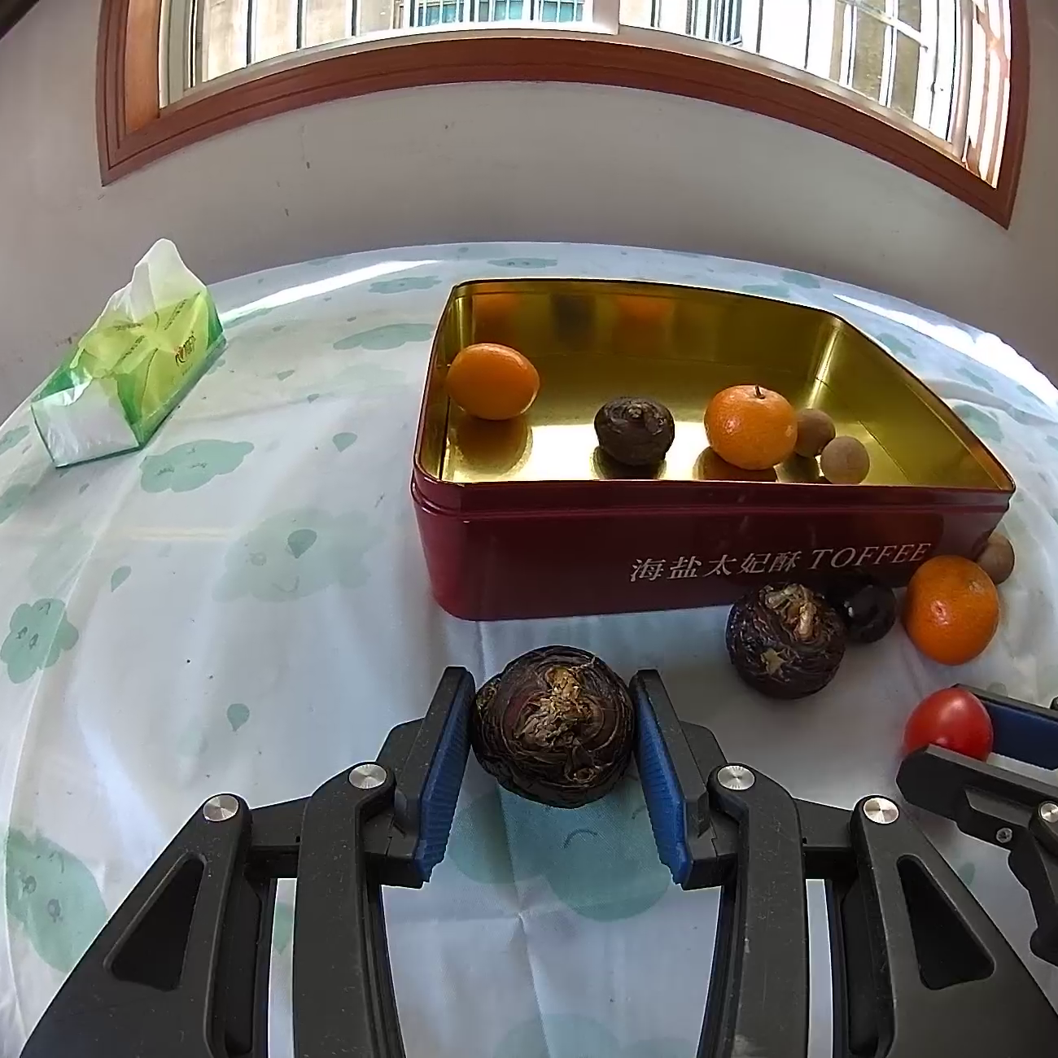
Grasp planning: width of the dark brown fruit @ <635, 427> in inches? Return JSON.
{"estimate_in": 1.3}

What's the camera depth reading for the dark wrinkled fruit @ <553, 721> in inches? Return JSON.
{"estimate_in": 3.9}

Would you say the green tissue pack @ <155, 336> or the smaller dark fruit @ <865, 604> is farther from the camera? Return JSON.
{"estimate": "green tissue pack"}

